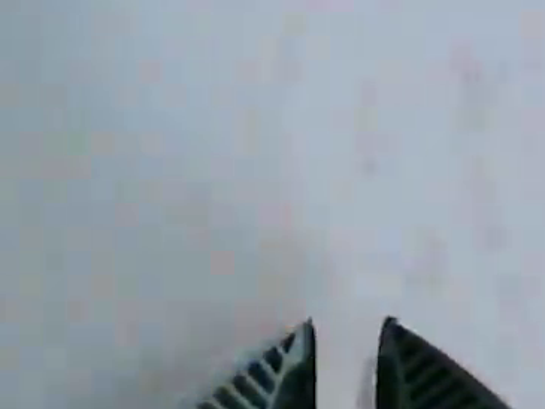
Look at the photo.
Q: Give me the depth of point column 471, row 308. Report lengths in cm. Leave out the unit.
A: 14.7
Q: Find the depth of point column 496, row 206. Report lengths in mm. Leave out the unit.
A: 152
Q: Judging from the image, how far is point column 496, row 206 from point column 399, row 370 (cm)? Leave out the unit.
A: 6.0
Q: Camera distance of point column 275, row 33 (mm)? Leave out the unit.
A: 165
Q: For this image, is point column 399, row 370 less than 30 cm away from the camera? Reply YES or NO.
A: YES
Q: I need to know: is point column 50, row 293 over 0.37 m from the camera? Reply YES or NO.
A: NO
